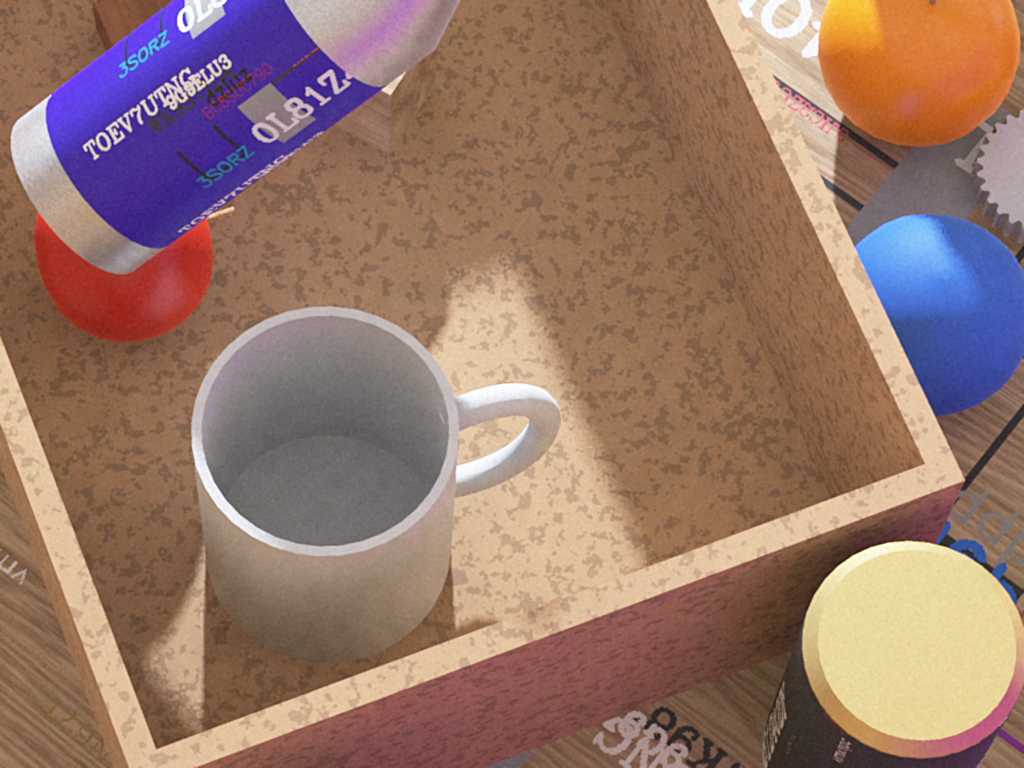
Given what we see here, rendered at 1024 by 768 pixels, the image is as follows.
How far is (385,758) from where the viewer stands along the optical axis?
3.543ft

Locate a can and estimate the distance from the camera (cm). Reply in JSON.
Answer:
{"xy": [899, 665], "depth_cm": 102.6}

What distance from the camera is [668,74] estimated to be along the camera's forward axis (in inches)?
46.64

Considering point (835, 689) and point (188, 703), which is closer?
point (835, 689)

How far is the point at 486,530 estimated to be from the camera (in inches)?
45.79

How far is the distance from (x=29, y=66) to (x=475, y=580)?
241 mm

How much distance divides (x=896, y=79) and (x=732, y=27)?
9.3cm

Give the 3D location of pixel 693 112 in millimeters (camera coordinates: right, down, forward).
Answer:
(60, -90, 1170)

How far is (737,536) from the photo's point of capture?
104.1cm

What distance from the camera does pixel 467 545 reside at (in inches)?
45.71

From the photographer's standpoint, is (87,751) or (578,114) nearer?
(87,751)

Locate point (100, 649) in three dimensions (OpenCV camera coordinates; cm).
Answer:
(-11.9, 7.7, 102.1)

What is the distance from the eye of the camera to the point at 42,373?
1178 millimetres

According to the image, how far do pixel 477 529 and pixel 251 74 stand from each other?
0.19 metres

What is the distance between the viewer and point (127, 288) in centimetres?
113.5

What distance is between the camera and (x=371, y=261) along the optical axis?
1.20 metres

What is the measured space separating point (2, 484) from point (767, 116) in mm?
282

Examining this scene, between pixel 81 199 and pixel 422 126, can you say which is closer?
pixel 81 199
